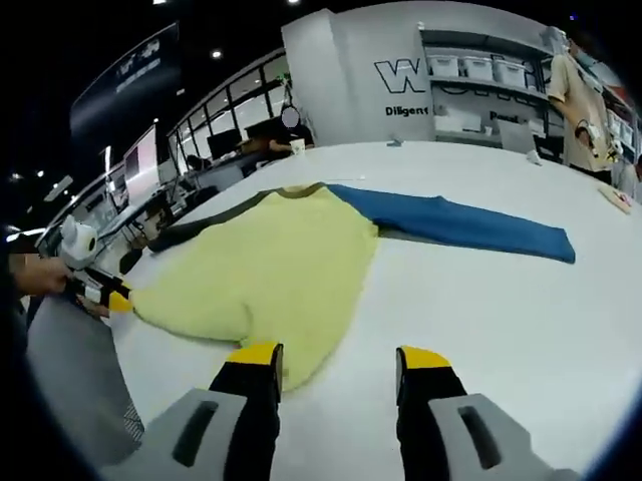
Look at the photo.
depth check: the spot at pixel [244, 104] beyond the spot at pixel [435, 199]?
A) Yes
B) No
Answer: A
depth check: the spot at pixel [334, 422] beyond the spot at pixel [455, 291]?
A) No
B) Yes
Answer: A
depth check: the spot at pixel [372, 332] beyond the spot at pixel [269, 361]?
A) Yes
B) No
Answer: A
Is distance camera to the spot at pixel [253, 247] smaller than 700 mm?
A) No
B) Yes
Answer: B
how far is it the spot at pixel [372, 332] to the spot at pixel [435, 199]
A) 248 mm
B) 1168 mm
C) 539 mm
D) 114 mm
Answer: A
Let me check the distance from the spot at pixel [455, 291] to the spot at pixel [244, 104].
A) 2505 mm
B) 4522 mm
C) 8163 mm
D) 1387 mm
Answer: B
